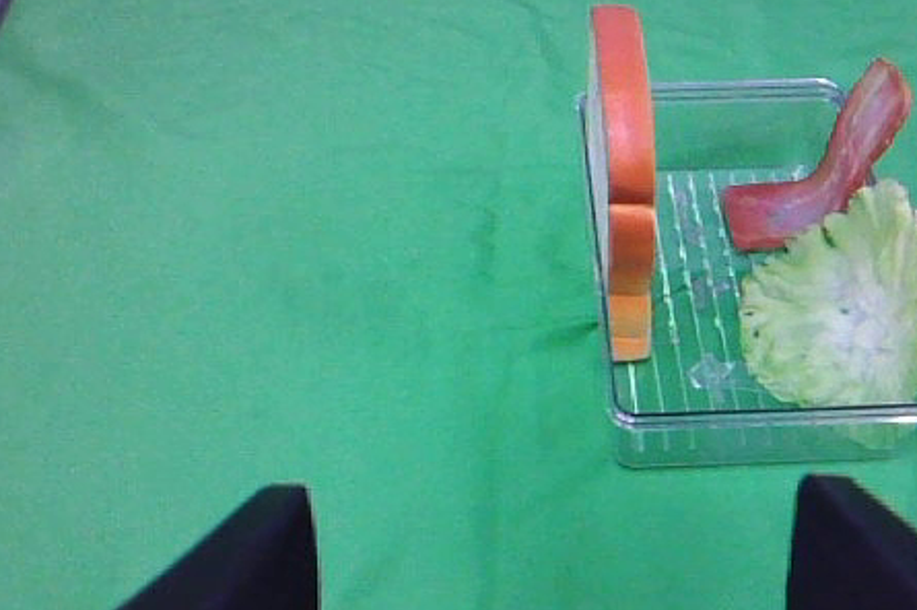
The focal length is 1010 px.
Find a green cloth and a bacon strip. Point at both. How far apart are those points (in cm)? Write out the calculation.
Green cloth: at (248, 231), depth ≈ 50.3 cm
Bacon strip: at (765, 211), depth ≈ 51.4 cm
Gap in the image plane ≈ 25.8 cm
Depth gap = 51.4 - 50.3 = 1.1 cm
Total distance = √(gap in the image plane² + depth gap²) = √(25.8² + 1.1²) = 25.8 cm
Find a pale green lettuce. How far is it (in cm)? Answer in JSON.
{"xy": [843, 310], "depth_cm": 46.3}
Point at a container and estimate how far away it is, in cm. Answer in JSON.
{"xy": [714, 149], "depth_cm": 53.2}
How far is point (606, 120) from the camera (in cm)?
37.7
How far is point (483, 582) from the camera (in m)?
0.40
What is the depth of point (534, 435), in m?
0.44
